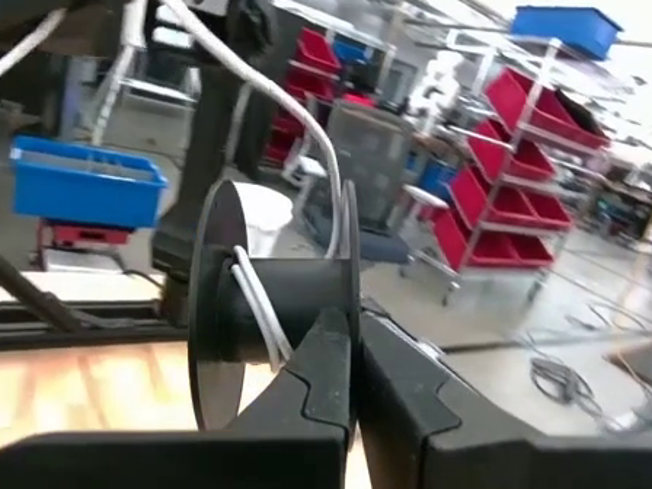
Q1. Can you tell how far point (446,66) is from the camera? Report lengths in feet. A rough figure will do. Tell me briefly.
A1. Looks like 11 feet.

Q2. how far away is point (377,160) from the camera in this shot
Report lengths in feet. A rough figure will do. Tell me briefly.
A2. Its depth is about 9 feet.

Q3. For the reel at pixel (227,310) and point (527,267), whose distance to the camera is larger? Tell me briefly.
A3. Point (527,267) is further.

Q4. Depth of point (518,127) minus depth of point (214,243)? Report lengths in feet. A rough figure will do. Tell me briefly.
A4. About 9 feet.

